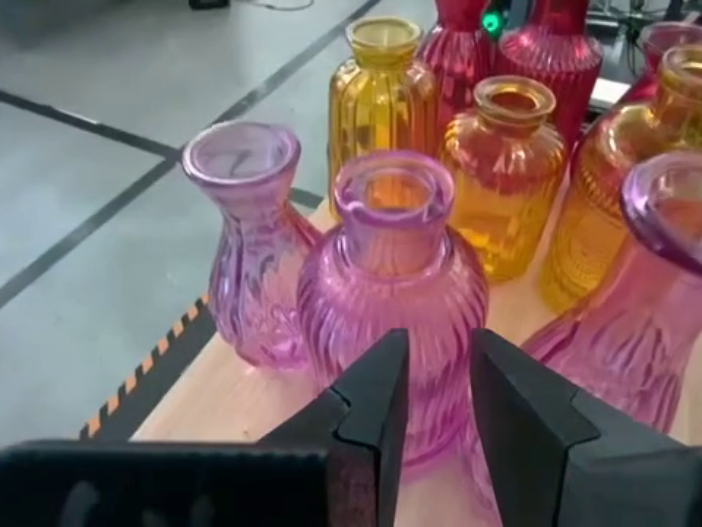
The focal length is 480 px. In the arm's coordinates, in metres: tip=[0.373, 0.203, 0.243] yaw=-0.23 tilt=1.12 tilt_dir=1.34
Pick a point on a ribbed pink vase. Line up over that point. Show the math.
Ribbed pink vase: pixel (392, 299)
Spot straight below the gripper: (432, 503)
Error right in the image: about -0.013 m
Error up in the image: about 0.019 m
Image right, in the arm's axes = (cos(yaw), sin(yaw)) = (cos(-0.23), sin(-0.23)) = (0.974, -0.228)
Image up, in the arm's axes = (-sin(yaw), cos(yaw)) = (0.228, 0.974)
Move = error right * image right + error up * image up = -0.013 * (0.974, -0.228) + 0.019 * (0.228, 0.974) = (-0.008, 0.021) m
New position = tip + move = (0.373, 0.203) + (-0.008, 0.021) = (0.365, 0.224) m
Distance to move = sqrt((-0.008)^2 + 0.021^2) = 0.022 m
Lined up to begin with (within 0.02 m)? 0.022 >= 0.02, so no
